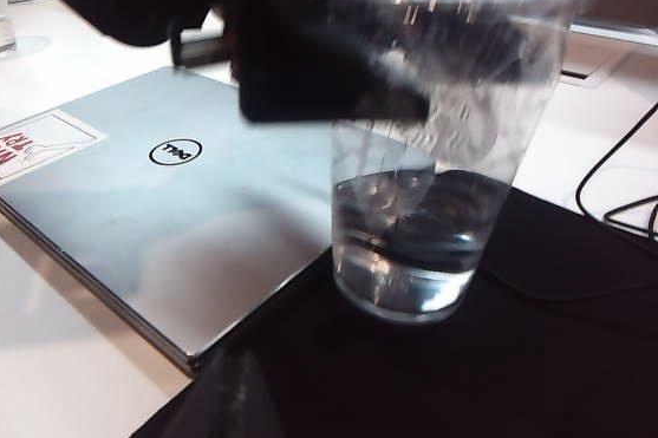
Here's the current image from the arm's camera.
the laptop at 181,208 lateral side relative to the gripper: left
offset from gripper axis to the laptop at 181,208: left: 6.4 centimetres, down: 12.3 centimetres
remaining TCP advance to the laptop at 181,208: 21.7 centimetres
